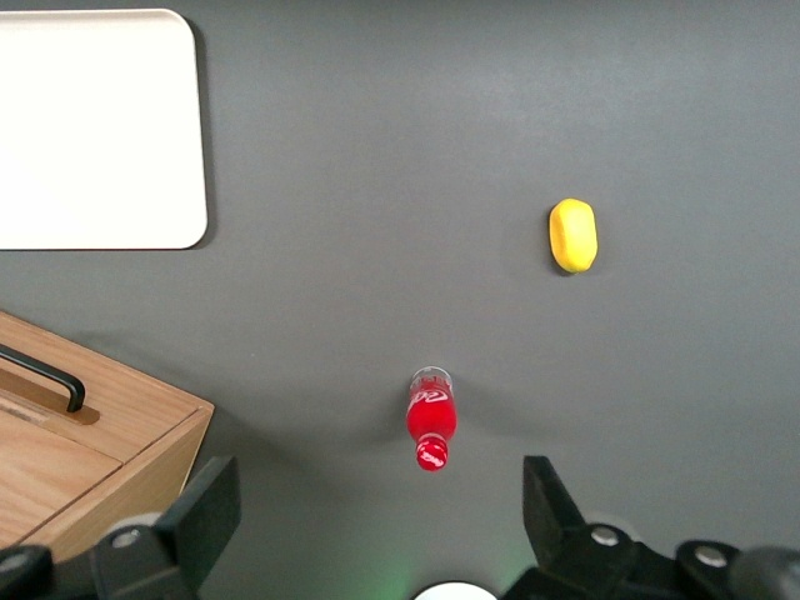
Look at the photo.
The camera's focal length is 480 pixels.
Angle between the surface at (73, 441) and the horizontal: 86°
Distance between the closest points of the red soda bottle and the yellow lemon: 18 centimetres
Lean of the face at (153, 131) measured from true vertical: 90°
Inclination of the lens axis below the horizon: 81°
